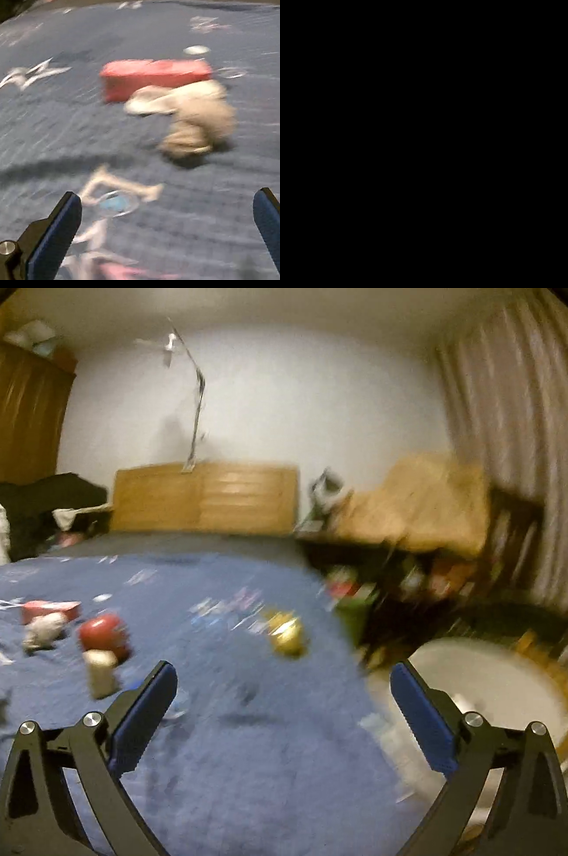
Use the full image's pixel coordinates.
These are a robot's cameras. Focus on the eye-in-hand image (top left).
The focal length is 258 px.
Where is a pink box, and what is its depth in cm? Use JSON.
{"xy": [153, 78], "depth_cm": 30.4}
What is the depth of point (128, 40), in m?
0.530
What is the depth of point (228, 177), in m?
0.221
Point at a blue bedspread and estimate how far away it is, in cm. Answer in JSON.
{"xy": [7, 137], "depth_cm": 25.9}
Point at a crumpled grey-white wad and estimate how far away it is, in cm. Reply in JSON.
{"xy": [195, 120], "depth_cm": 23.5}
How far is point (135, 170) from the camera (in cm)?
22.9
